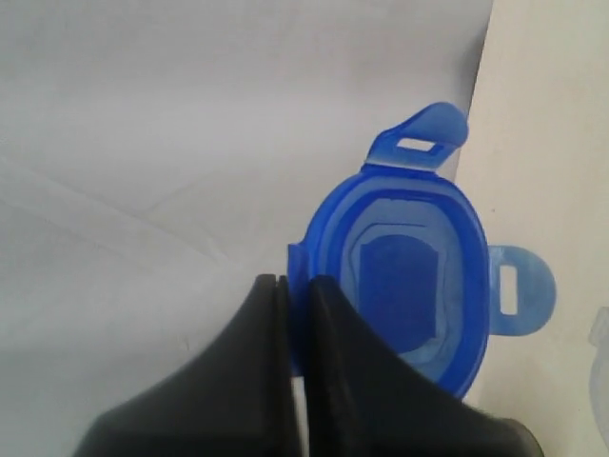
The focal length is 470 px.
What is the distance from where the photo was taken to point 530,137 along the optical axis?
39.8cm

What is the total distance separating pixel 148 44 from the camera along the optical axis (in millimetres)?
349

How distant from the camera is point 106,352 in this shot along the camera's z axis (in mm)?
400

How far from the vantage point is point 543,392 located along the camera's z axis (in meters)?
0.391

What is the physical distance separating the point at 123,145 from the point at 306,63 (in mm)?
162

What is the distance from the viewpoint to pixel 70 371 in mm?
394

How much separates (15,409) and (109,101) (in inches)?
10.36

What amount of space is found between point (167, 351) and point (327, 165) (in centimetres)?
22.0

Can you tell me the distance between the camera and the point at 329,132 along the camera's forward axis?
1.371 ft

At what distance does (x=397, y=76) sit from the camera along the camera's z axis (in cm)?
42.6

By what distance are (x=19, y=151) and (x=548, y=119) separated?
1.328 feet

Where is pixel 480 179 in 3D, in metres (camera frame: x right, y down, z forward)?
(0.171, -0.027, 0.453)

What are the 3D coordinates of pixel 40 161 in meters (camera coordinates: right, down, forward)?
(-0.191, -0.033, 0.345)

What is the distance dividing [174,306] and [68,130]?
16.7 cm

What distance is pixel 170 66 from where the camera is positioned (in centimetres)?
35.8

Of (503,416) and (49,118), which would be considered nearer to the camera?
(49,118)

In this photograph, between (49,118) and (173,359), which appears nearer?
(49,118)

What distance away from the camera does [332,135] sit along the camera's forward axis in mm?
419

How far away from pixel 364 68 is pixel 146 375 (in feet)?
1.092

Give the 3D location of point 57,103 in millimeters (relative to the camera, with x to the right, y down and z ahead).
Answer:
(-176, -75, 339)
